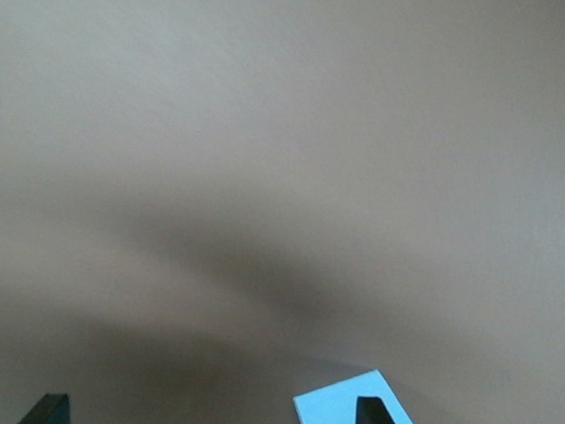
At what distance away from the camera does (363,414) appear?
5.48 inches

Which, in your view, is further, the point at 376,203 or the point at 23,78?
the point at 376,203

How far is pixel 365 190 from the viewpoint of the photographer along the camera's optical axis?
28.0cm

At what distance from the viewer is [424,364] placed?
29.5 cm

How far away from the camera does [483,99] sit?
0.930ft

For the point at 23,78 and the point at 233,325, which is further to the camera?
the point at 233,325

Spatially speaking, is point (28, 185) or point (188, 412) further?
point (188, 412)

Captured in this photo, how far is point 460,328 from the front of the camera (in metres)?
0.29

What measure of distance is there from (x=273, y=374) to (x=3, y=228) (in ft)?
0.57

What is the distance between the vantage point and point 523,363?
0.989ft

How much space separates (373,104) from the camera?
274 millimetres

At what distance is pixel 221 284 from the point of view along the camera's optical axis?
27.5 centimetres

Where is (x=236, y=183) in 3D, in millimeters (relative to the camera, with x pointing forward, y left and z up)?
(267, 26, 16)

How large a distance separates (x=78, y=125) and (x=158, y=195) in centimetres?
5.6

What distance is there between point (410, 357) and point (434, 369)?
0.055 feet

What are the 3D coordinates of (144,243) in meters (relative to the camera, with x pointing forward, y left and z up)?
(0.263, 0.077, -0.017)

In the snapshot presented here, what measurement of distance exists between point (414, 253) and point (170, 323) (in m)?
0.15

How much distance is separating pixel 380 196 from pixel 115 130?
0.497ft

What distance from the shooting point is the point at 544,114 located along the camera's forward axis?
0.29 meters

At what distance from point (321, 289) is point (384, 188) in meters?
0.07

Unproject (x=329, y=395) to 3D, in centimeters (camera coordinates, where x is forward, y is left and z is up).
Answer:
(27.4, -2.6, -10.4)
